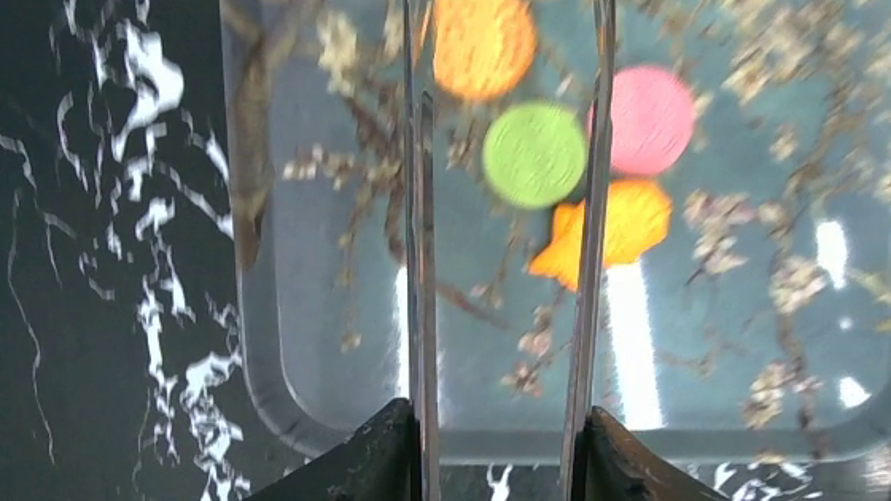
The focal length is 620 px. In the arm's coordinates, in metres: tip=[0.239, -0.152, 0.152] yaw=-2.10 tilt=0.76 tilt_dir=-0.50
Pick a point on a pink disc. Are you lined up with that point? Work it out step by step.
Pink disc: at (653, 102)
Going straight down, the gripper lands at: (512, 349)
Gap right in the picture ≈ 0.057 m
Gap up in the picture ≈ 0.108 m
Picture right, in the arm's axes = (cos(yaw), sin(yaw)) = (cos(-2.10), sin(-2.10)) = (-0.505, -0.863)
Picture up, in the arm's axes = (-sin(yaw), cos(yaw)) = (0.863, -0.505)
Move = gap right × picture right + gap up × picture up = 0.057 × (-0.505, -0.863) + 0.108 × (0.863, -0.505) = (0.064, -0.104) m
New position = tip + move = (0.239, -0.152) + (0.064, -0.104) = (0.303, -0.256) m
Distance to move = √(0.064² + (-0.104)²) = 0.122 m
Lined up (within 0.02 m)? 0.122 ≥ 0.02, so no
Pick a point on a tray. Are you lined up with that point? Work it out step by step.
Tray: at (772, 336)
Going straight down, the gripper lands at: (512, 349)
Gap right in the picture ≈ 0.118 m
Gap up in the picture ≈ 0.008 m
Picture right, in the arm's axes = (cos(yaw), sin(yaw)) = (cos(-2.10), sin(-2.10)) = (-0.505, -0.863)
Picture up, in the arm's axes = (-sin(yaw), cos(yaw)) = (0.863, -0.505)
Move = gap right × picture right + gap up × picture up = 0.118 × (-0.505, -0.863) + 0.008 × (0.863, -0.505) = (-0.053, -0.106) m
New position = tip + move = (0.239, -0.152) + (-0.053, -0.106) = (0.186, -0.258) m
Distance to move = √((-0.053)² + (-0.106)²) = 0.119 m
Lined up (within 0.02 m)? 0.119 ≥ 0.02, so no
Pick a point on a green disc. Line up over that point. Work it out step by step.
Green disc: at (535, 145)
Going straight down, the gripper lands at: (512, 349)
Gap right in the picture ≈ 0.008 m
Gap up in the picture ≈ 0.089 m
Picture right, in the arm's axes = (cos(yaw), sin(yaw)) = (cos(-2.10), sin(-2.10)) = (-0.505, -0.863)
Picture up, in the arm's axes = (-sin(yaw), cos(yaw)) = (0.863, -0.505)
Move = gap right × picture right + gap up × picture up = 0.008 × (-0.505, -0.863) + 0.089 × (0.863, -0.505) = (0.073, -0.052) m
New position = tip + move = (0.239, -0.152) + (0.073, -0.052) = (0.312, -0.204) m
Distance to move = √(0.073² + (-0.052)²) = 0.090 m
Lined up to begin with (within 0.02 m)? 0.090 ≥ 0.02, so no
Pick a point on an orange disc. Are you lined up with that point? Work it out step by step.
Orange disc: at (486, 34)
Going straight down, the gripper lands at: (512, 349)
Gap right in the picture ≈ -0.013 m
Gap up in the picture ≈ 0.134 m
Picture right, in the arm's axes = (cos(yaw), sin(yaw)) = (cos(-2.10), sin(-2.10)) = (-0.505, -0.863)
Picture up, in the arm's axes = (-sin(yaw), cos(yaw)) = (0.863, -0.505)
Move = gap right × picture right + gap up × picture up = -0.013 × (-0.505, -0.863) + 0.134 × (0.863, -0.505) = (0.122, -0.056) m
New position = tip + move = (0.239, -0.152) + (0.122, -0.056) = (0.361, -0.208) m
Distance to move = √(0.122² + (-0.056)²) = 0.134 m
Lined up (within 0.02 m)? 0.134 ≥ 0.02, so no
